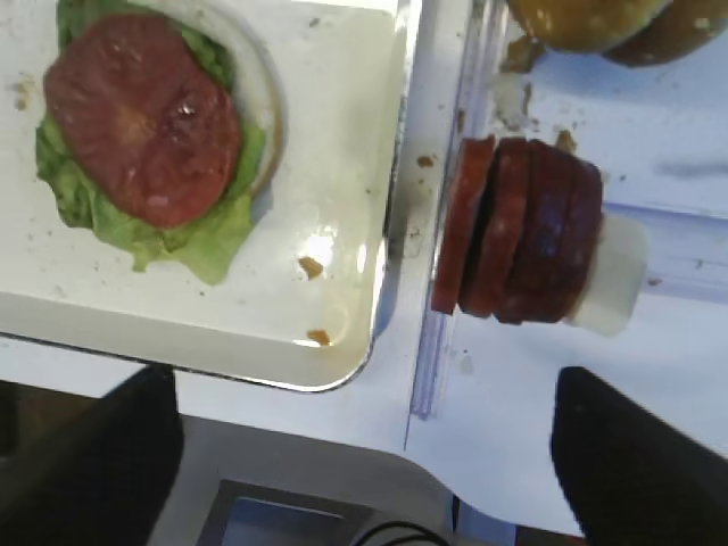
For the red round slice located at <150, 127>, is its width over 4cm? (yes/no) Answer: yes
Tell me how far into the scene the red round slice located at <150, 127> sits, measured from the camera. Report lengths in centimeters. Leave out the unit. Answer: 21.1
